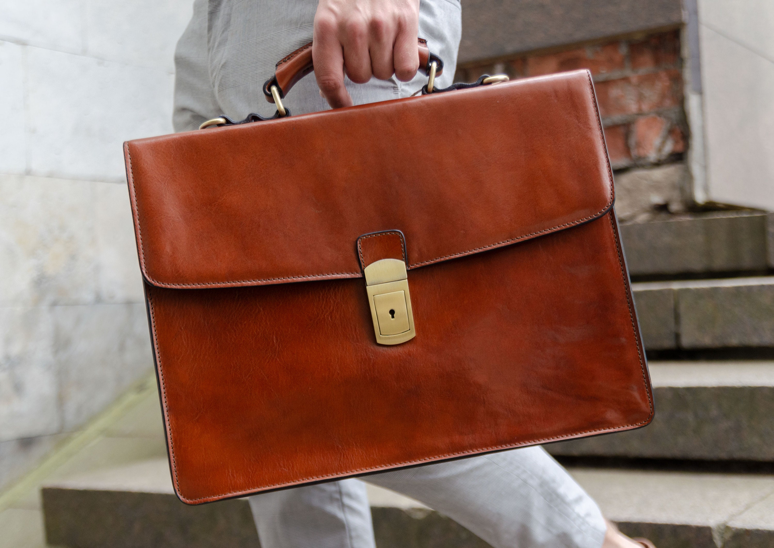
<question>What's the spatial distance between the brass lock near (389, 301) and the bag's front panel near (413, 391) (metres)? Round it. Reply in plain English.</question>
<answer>Approximately 0.08 meters.</answer>
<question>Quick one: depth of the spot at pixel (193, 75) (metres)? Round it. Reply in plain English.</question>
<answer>The camera is 0.80 meters from the spot at pixel (193, 75).</answer>
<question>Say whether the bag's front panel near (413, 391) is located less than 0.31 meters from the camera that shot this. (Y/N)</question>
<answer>N</answer>
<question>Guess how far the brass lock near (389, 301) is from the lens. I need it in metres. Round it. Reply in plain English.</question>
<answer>Roughly 0.66 meters from the viewpoint.</answer>
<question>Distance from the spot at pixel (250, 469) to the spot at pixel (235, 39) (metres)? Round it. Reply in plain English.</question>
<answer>Roughly 0.38 meters in a straight line.</answer>
